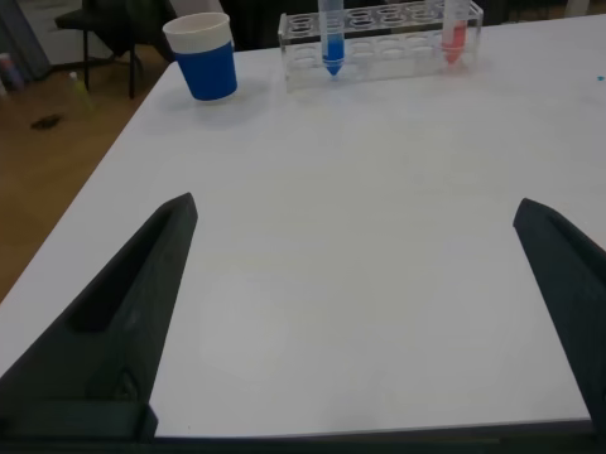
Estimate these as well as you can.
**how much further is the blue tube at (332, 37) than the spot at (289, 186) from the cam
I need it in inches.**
It's 4.0in deeper.

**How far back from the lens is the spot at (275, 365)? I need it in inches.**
Approximately 9.7in.

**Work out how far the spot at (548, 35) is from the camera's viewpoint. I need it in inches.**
Around 21.8in.

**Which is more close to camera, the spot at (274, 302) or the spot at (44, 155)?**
Going with the spot at (274, 302).

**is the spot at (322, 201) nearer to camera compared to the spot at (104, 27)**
yes

